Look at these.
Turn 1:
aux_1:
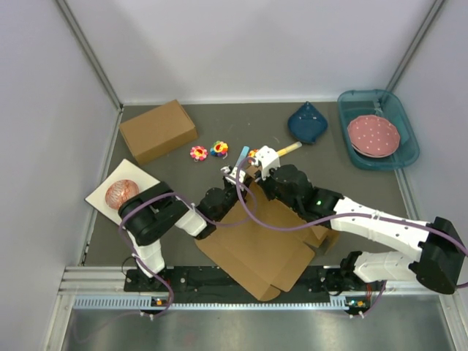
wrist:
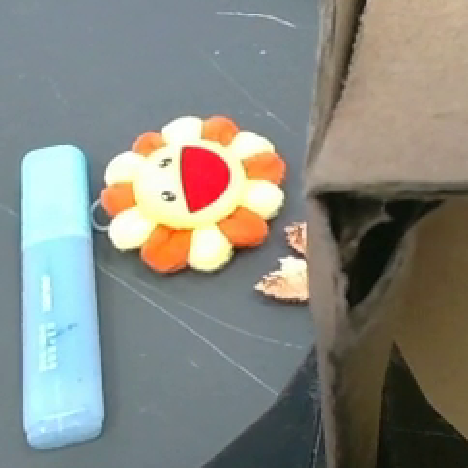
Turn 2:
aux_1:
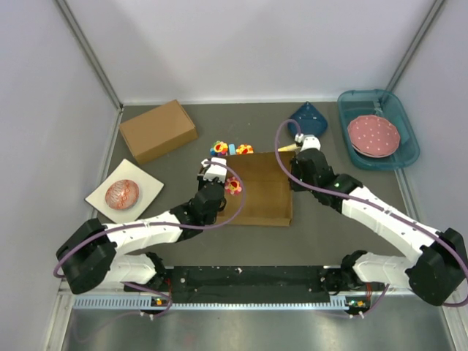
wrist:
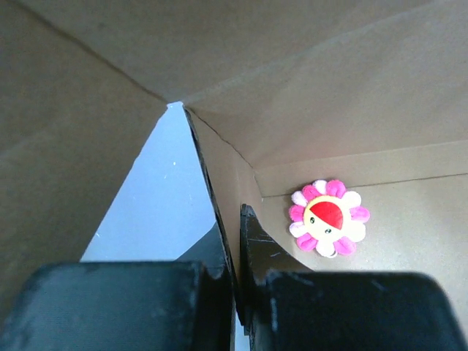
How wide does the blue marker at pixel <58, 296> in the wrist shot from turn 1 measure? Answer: 2.4 cm.
